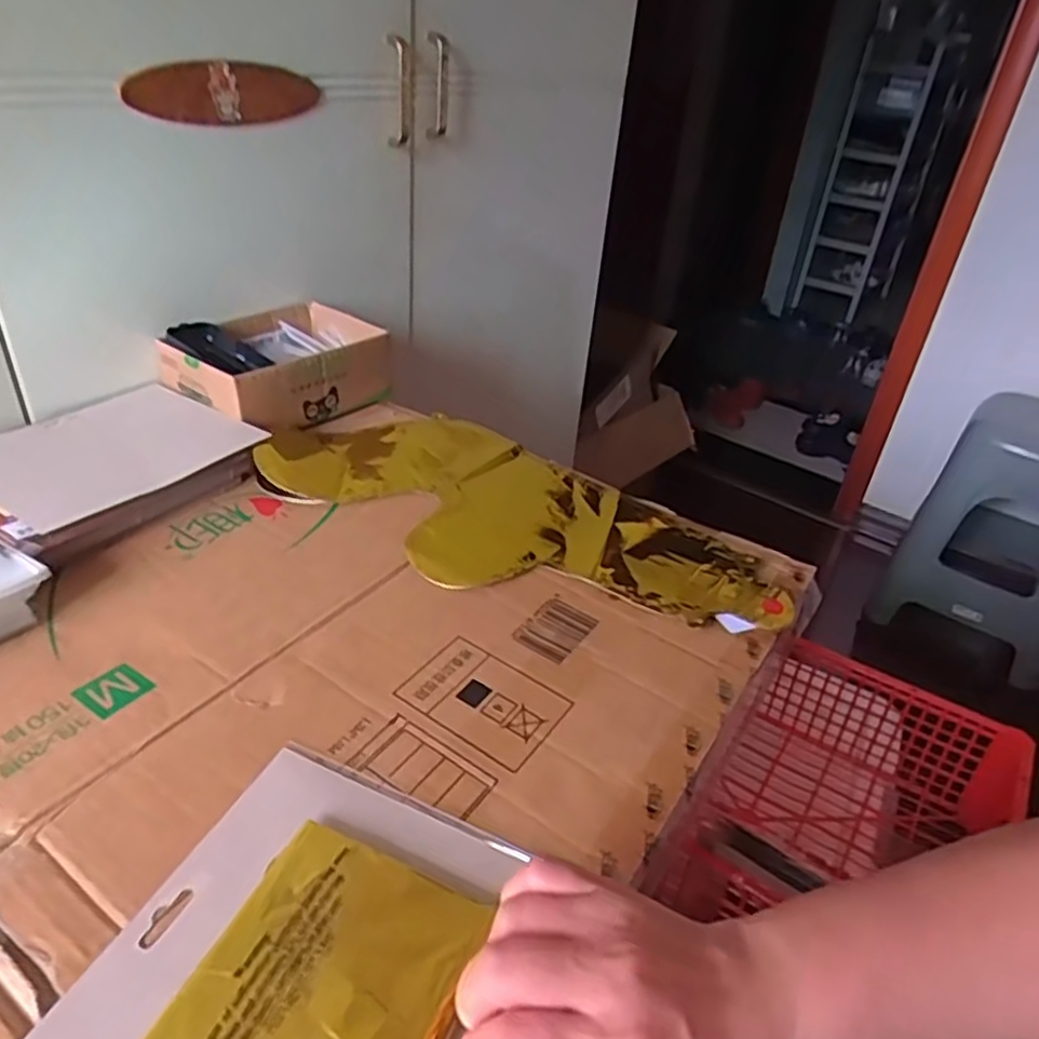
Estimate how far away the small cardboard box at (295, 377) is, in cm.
73.8
